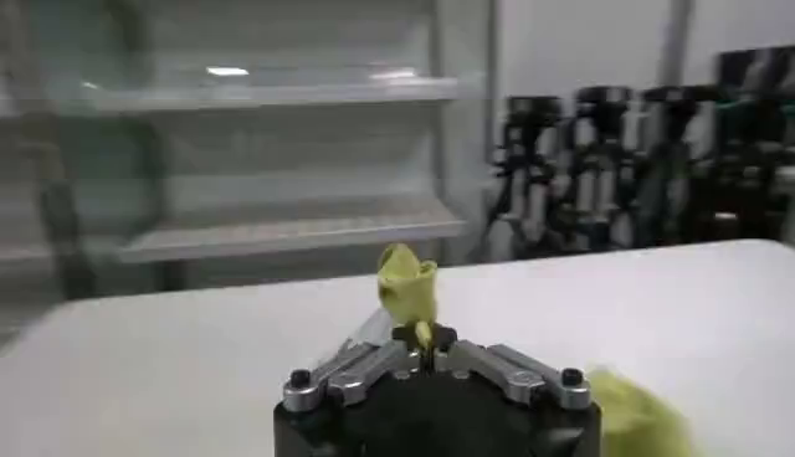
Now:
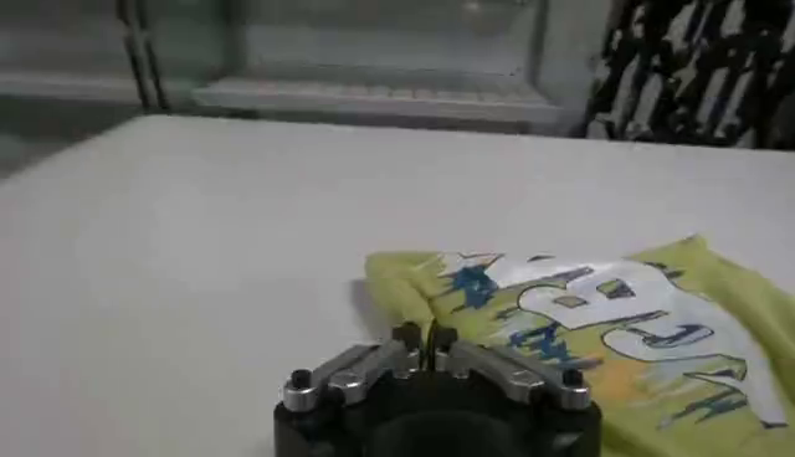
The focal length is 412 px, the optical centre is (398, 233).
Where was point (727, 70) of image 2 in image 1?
[592, 171]
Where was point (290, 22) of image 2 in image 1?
[213, 171]
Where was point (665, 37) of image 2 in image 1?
[538, 152]
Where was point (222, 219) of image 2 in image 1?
[154, 420]
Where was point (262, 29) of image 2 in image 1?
[186, 179]
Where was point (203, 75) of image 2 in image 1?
[127, 232]
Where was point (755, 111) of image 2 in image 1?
[623, 197]
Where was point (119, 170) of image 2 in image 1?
[43, 379]
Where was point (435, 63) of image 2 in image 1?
[353, 190]
